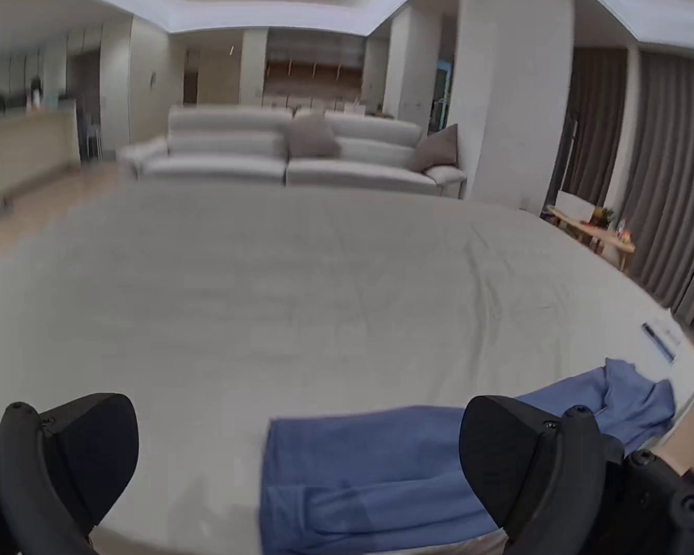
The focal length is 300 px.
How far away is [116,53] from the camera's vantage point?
2.662 meters

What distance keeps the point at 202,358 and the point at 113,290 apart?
241 millimetres

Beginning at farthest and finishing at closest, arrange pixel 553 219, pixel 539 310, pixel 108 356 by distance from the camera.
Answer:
pixel 553 219 → pixel 539 310 → pixel 108 356

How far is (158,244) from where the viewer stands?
559mm

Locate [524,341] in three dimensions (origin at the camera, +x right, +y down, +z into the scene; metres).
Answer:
(0.314, 0.116, 0.461)

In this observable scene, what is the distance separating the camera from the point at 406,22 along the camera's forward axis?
288.6 cm

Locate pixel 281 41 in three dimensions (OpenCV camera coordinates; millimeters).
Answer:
(-1112, -4570, 4388)

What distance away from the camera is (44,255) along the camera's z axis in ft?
1.432

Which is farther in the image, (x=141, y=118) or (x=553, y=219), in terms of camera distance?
(x=141, y=118)

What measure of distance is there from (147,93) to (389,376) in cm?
590.9

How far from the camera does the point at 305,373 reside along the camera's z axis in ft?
1.175

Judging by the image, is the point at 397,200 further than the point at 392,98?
No

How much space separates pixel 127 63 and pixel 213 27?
194.9cm

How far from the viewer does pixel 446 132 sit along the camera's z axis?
7.008 ft

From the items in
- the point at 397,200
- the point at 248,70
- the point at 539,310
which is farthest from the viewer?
the point at 248,70

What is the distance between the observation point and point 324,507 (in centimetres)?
21.7

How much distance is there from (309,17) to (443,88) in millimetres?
3237

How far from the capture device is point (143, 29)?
2808 mm

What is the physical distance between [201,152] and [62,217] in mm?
1847

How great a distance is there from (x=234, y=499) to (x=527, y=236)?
1.120m

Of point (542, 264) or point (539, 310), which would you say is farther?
point (542, 264)

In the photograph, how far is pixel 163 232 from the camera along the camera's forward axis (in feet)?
1.995

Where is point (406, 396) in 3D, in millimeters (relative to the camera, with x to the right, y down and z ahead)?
(77, 148, 349)
